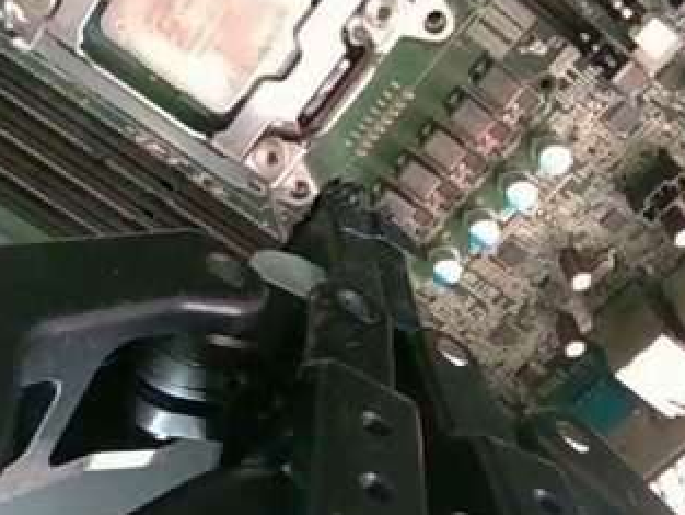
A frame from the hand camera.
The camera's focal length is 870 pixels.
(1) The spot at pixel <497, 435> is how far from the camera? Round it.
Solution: Looks like 11cm.
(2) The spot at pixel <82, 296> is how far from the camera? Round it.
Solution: Looks like 9cm.
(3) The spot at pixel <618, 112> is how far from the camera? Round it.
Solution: Looks like 22cm.
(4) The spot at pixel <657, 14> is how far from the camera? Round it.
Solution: Looks like 20cm.
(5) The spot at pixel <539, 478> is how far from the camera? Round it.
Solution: Looks like 10cm.
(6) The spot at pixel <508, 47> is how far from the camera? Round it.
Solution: Looks like 22cm.
